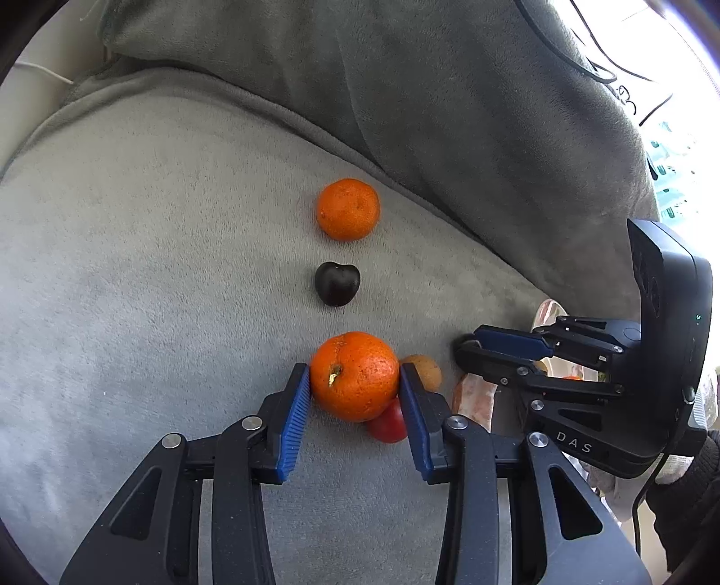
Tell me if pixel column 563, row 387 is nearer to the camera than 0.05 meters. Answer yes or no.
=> No.
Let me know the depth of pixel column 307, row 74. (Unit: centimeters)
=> About 13.6 centimeters.
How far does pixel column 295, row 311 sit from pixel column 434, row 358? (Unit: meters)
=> About 0.098 meters.
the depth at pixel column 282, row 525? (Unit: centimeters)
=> About 10.3 centimeters.
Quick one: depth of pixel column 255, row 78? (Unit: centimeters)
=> About 14.1 centimeters.
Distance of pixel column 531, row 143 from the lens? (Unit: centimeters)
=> About 13.0 centimeters.
